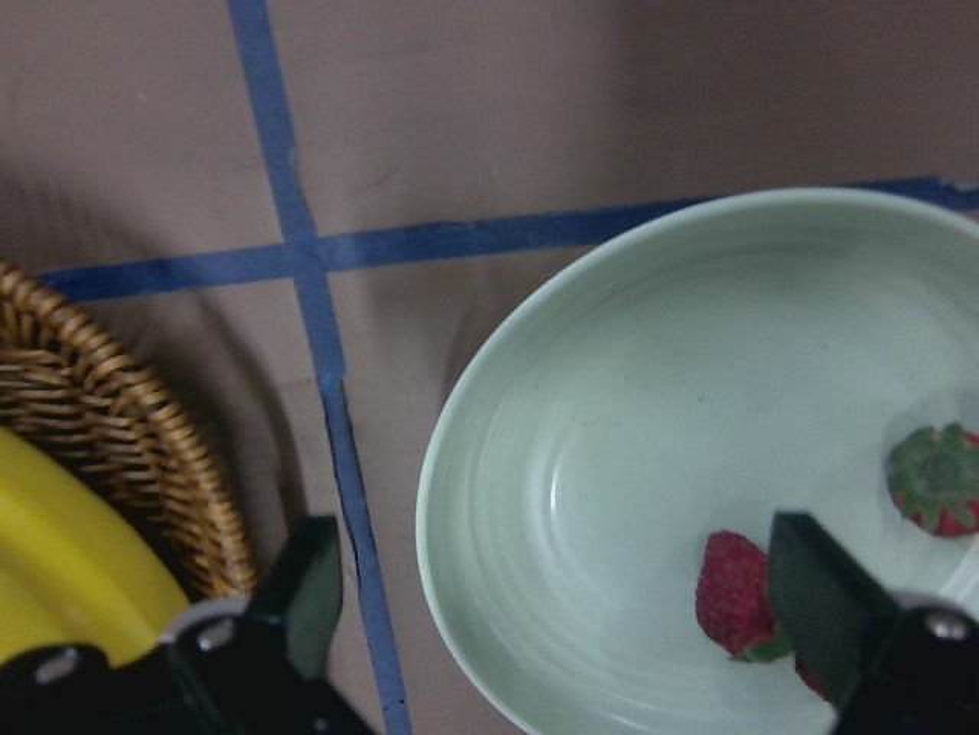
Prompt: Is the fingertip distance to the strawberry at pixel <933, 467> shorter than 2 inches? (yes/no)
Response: No.

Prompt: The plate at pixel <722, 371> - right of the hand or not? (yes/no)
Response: Yes.

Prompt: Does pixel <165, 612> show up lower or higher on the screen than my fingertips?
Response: Lower.

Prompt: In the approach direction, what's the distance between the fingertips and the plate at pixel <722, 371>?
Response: 2.0 inches.

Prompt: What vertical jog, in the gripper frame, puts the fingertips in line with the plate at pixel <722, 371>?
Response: Up by 1.1 inches.

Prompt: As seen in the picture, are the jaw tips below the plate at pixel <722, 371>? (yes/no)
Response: Yes.

